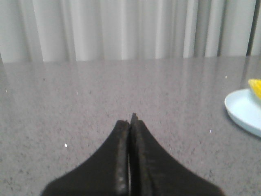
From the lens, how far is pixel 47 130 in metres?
0.341

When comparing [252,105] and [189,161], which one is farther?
[252,105]

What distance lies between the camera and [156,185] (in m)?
0.059

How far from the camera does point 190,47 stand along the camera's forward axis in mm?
772

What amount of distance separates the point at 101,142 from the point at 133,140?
0.216m

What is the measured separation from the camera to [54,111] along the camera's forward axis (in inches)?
15.76

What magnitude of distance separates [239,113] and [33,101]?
421 mm

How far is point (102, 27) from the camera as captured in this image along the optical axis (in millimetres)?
756

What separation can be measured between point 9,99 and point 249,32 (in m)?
0.813

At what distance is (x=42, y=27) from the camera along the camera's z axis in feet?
2.389

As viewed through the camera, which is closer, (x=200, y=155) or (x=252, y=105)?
(x=200, y=155)

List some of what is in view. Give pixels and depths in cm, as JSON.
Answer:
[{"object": "plate", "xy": [242, 112], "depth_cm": 36.9}]

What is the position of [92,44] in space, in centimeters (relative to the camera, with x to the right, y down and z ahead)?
(-14.7, -16.9, 76.6)

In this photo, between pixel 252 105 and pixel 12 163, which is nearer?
pixel 12 163

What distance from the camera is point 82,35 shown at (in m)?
0.738

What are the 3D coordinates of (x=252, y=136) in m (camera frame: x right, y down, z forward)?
(0.187, 0.073, 0.310)

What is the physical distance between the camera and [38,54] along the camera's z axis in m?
0.780

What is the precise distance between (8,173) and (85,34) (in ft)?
1.891
